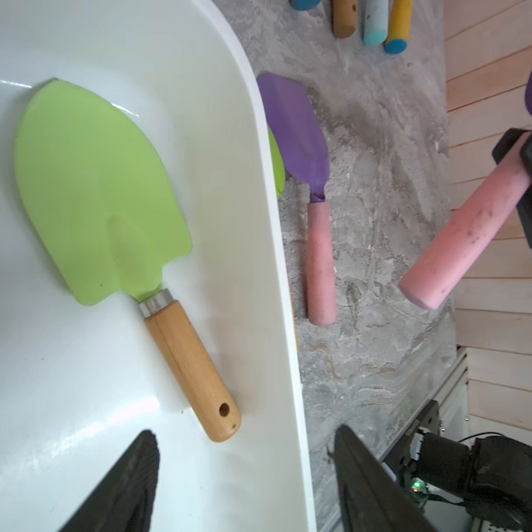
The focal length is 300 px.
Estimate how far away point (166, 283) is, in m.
0.177
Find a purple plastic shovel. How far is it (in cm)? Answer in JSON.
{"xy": [290, 115], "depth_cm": 23.4}
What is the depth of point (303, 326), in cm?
27.5
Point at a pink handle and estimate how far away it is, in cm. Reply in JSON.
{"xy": [429, 281], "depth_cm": 16.2}
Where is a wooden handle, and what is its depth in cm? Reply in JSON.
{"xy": [175, 337], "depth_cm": 15.9}
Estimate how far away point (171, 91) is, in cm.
14.7
